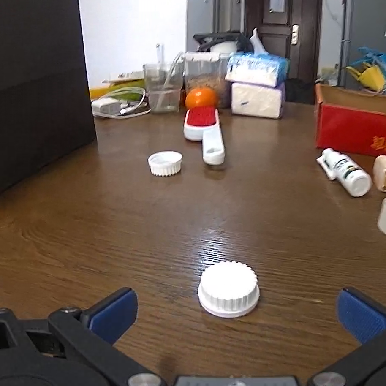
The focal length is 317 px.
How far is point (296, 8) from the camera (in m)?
3.976
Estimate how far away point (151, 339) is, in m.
0.180
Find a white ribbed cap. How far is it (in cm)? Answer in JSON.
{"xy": [228, 288], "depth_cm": 19.9}
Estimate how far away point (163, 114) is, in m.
0.623
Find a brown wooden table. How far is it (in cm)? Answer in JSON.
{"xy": [71, 227], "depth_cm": 27.8}
